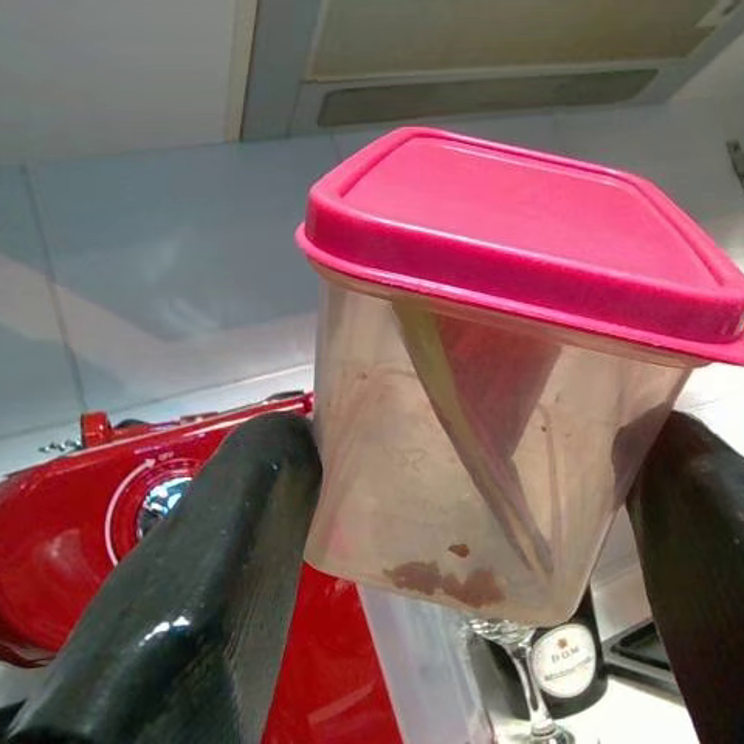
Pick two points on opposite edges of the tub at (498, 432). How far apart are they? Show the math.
Actual size ≈ 9.0 cm
Edges: (458, 609), (560, 159)
Apparent size = √((560 − 458)² + (609 − 159)²) = 461 px
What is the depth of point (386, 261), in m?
0.07
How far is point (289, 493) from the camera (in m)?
0.09
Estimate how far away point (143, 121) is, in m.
0.53
